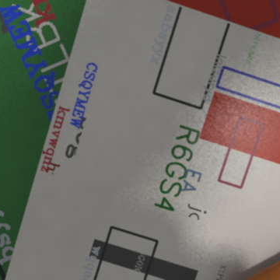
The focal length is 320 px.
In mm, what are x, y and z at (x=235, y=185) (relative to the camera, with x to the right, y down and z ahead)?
(39, 19, 129)

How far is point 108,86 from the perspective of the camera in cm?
13.1

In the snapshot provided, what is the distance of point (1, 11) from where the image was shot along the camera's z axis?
14.5 cm

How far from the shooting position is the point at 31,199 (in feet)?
0.455

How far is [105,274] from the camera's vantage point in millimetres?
138

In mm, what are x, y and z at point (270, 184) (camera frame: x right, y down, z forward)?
(53, 18, 128)

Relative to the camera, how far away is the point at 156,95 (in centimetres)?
12.9

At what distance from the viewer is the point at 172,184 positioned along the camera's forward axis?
0.132 m

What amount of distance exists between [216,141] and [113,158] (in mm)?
42

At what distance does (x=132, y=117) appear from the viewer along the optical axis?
5.17 inches

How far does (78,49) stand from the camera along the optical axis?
0.431ft

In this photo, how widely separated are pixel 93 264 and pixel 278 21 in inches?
5.08

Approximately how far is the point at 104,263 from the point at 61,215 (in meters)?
0.027

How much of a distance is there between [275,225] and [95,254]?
0.248 feet
